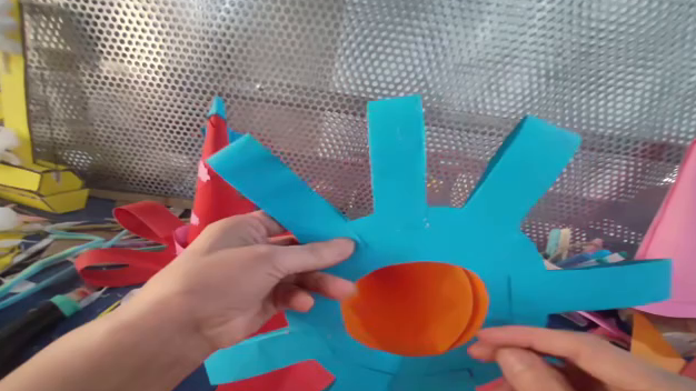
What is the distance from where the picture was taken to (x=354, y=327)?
23.0 cm

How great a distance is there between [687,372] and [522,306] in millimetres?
318

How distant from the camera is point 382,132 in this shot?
21.1cm

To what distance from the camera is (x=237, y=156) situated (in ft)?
0.617

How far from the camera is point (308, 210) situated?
7.93 inches

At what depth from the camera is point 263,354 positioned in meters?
0.201

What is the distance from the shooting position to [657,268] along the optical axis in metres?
0.211

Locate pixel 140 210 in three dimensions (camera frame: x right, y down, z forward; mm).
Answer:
(-280, 27, 459)

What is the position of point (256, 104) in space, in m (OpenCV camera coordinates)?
(-0.128, -0.158, 0.525)

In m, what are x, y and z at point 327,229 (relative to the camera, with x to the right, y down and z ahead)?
(-0.013, 0.027, 0.205)

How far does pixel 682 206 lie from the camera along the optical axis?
45.9cm

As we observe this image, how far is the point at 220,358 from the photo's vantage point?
0.205 meters

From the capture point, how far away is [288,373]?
0.893 feet
